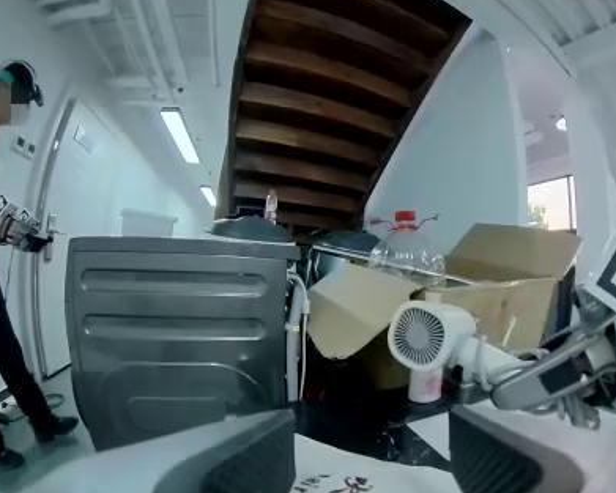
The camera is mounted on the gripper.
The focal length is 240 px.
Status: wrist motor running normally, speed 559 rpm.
<question>Give an estimate of the distance between the surface at (x=449, y=348) and the dryer located at (x=427, y=336). I need it in cm.</question>
<answer>2.4</answer>
<question>Estimate how far from the lens the dryer located at (x=427, y=336) is. I need it in cm.</question>
<answer>19.1</answer>
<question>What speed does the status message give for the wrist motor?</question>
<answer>The wrist motor's speed is 559 rpm.</answer>
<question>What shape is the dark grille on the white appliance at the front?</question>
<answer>Round, like a disc</answer>
<question>how far is the surface at (x=560, y=341) from the surface at (x=216, y=123) in real life
I need it in cm.</question>
<answer>321.6</answer>
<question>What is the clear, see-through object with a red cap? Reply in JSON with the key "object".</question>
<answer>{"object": "plastic bottle"}</answer>
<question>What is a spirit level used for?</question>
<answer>A spirit level is used to check whether a surface is perfectly horizontal or vertical.</answer>
<question>Need depth of the surface at (x=213, y=144) from the camera. I need it in cm.</question>
<answer>318.8</answer>
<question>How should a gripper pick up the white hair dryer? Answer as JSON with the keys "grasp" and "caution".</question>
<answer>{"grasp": "hold it firmly around the handle or body", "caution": "keep the air intake clear and avoid snagging the cord"}</answer>
